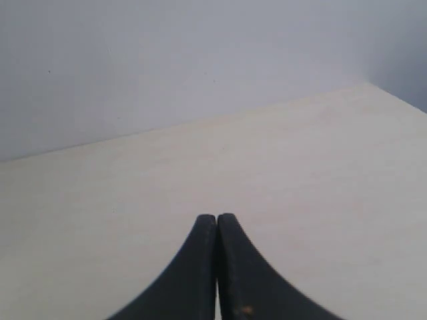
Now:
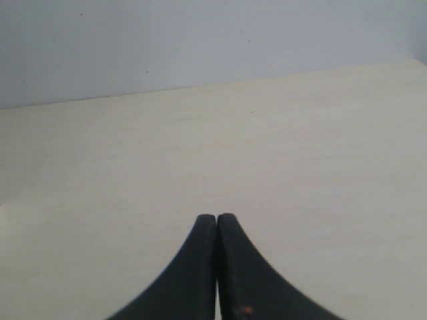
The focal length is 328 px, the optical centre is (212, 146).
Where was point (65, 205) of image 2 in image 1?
[44, 263]
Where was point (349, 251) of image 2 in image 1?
[321, 279]
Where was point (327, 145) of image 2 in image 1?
[294, 173]
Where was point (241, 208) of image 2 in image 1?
hidden
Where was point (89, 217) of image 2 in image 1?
[69, 273]
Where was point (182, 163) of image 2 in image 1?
[158, 205]
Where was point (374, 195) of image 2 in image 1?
[341, 219]
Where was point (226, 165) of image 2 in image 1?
[201, 203]
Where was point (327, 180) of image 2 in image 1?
[297, 208]
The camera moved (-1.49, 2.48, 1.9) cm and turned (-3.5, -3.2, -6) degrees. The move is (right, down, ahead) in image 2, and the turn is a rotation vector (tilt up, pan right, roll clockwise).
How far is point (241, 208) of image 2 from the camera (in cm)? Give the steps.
Same point in image 1: hidden, so can't triangulate
Depth ≈ 37.5 cm
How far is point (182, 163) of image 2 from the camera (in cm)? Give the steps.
Same point in image 1: (158, 205)
Lens distortion: small
With the camera's turn undone = (158, 205) rotated by (3.5, 3.2, 6) degrees = (172, 179)
Shift in y = 179 - 163 = 16 px
Pixels from centre = 179 - 146 = 33 px
Depth = (focal length × move down - pixels from centre × move ahead) / shift = (328 × 2.48 - 33 × 1.9) / 16 = (813.44 - 62.7) / 16 = 750.74 / 16 = 46.9 cm
